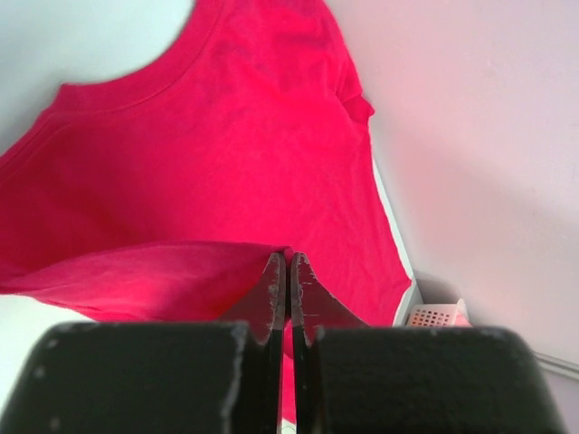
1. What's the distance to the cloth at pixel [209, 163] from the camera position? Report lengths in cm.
31.6
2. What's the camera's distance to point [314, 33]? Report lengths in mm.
371
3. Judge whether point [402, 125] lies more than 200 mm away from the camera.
yes
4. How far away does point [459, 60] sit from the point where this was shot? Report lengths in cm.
37.1
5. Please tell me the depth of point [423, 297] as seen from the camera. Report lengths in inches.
34.4
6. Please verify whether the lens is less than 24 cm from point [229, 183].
no
